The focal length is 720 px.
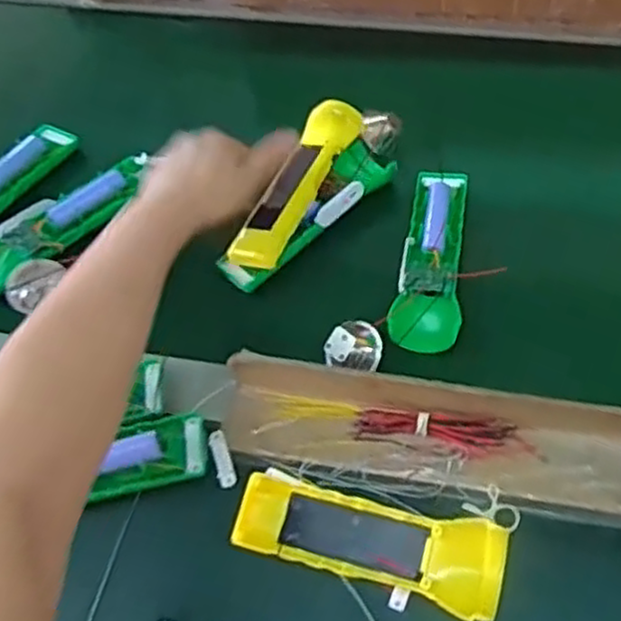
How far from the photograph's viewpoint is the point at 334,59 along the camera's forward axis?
0.98 meters

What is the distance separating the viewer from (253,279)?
584 millimetres

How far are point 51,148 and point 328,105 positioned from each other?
10.55 inches

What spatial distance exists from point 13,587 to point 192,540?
192mm

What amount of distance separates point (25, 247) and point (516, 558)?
44.8cm

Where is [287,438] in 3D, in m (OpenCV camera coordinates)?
(-0.010, 0.083, 0.522)

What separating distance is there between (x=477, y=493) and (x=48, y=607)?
9.84 inches

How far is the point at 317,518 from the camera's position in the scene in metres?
0.49

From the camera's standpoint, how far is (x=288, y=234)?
0.58 metres

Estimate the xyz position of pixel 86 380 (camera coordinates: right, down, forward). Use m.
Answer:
(-0.110, 0.031, 0.404)

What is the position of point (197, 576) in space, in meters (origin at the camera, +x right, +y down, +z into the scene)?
(-0.066, 0.166, 0.518)

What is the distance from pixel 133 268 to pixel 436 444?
22.2 centimetres

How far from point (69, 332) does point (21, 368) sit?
0.03 m

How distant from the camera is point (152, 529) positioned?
0.52m

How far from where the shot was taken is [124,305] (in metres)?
0.43

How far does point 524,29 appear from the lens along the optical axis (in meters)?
0.70

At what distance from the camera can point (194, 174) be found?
49.9cm

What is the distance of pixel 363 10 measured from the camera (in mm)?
754
